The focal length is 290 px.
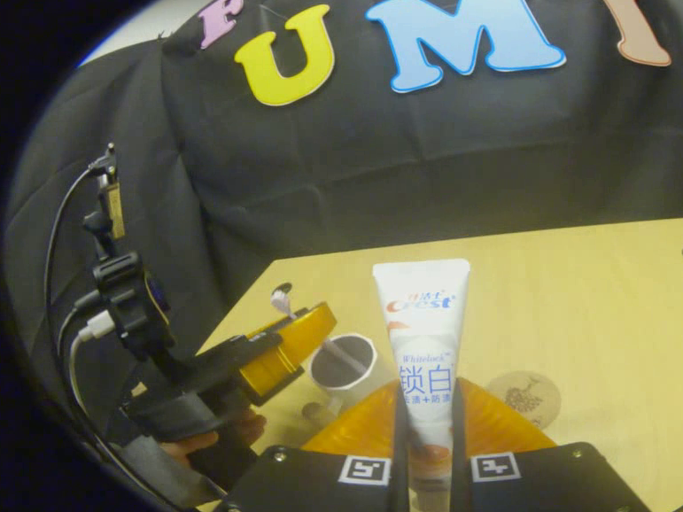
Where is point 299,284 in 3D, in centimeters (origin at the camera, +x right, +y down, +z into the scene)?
(-10.0, 7.5, 66.7)

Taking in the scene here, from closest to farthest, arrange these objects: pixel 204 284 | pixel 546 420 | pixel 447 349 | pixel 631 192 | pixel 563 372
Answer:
pixel 447 349
pixel 546 420
pixel 563 372
pixel 631 192
pixel 204 284

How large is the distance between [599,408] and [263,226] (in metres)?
0.94

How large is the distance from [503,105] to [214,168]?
0.87 metres

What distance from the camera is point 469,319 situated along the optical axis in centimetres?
36.8

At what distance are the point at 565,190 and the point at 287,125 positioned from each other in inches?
27.75

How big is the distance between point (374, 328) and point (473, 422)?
1.158 feet

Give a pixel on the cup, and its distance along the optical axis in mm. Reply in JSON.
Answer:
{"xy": [339, 368], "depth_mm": 295}

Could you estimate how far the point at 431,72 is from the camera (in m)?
0.45

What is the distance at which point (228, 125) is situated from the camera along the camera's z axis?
0.76 m

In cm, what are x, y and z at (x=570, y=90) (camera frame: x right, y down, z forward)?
(38.1, -36.4, 30.9)

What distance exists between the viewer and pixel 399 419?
0.326ft

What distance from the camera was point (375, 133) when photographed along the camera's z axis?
60.1cm

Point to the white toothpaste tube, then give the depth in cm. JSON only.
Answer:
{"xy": [422, 319], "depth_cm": 11.6}

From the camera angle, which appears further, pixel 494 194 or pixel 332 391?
pixel 494 194

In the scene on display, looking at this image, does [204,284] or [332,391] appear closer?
[332,391]

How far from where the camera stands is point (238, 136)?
2.527 feet

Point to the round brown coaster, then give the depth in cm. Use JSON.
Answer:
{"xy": [523, 398], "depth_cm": 22.2}

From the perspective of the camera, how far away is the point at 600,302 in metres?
0.27

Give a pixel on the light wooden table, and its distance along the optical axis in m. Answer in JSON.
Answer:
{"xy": [621, 337], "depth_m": 0.206}

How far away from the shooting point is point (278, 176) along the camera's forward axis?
78.4 cm
